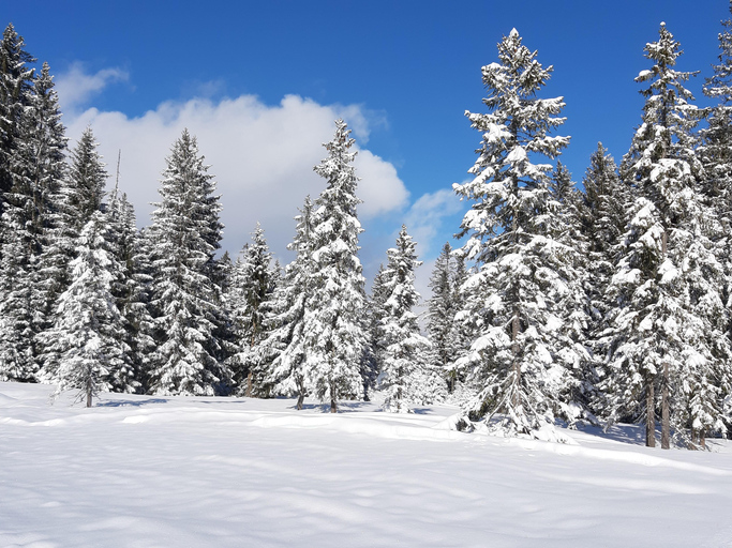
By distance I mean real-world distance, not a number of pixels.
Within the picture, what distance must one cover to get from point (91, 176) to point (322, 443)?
29955 millimetres

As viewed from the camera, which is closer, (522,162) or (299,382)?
(522,162)

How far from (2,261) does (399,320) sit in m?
26.3

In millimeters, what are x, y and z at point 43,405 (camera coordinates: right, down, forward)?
(-14654, 5964, 20472)

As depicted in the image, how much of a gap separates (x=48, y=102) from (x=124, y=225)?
10927 millimetres

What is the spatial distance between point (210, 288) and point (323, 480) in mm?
28749

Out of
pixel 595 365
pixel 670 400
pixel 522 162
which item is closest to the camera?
pixel 522 162

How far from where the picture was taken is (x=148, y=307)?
35.8 m

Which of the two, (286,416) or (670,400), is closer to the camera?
(286,416)

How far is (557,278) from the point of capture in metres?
14.3

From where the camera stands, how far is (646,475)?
785 cm

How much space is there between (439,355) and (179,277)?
99.6 feet

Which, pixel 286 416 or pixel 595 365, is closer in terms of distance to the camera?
pixel 286 416

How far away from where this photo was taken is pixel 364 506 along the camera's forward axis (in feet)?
19.5

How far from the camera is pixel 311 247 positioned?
2614 cm

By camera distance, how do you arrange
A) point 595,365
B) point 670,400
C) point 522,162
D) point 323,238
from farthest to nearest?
1. point 595,365
2. point 323,238
3. point 670,400
4. point 522,162

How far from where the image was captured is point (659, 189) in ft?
59.6

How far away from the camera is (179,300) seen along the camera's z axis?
104 ft

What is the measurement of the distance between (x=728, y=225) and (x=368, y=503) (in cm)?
2516

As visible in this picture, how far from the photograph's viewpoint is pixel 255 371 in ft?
128

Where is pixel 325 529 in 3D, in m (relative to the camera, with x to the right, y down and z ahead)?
(-0.46, 2.87, 5.09)

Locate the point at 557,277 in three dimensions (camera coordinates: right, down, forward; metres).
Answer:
(6.03, 0.12, 14.34)

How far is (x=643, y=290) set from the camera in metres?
18.2
